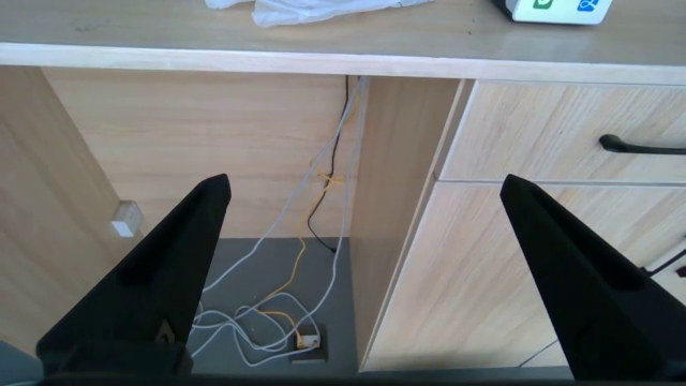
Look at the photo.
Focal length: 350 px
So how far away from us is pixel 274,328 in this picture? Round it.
109 centimetres
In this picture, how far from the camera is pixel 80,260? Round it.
93 centimetres
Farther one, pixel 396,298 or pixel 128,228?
pixel 128,228
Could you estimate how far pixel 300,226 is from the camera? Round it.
123 centimetres
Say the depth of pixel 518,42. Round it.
32 centimetres
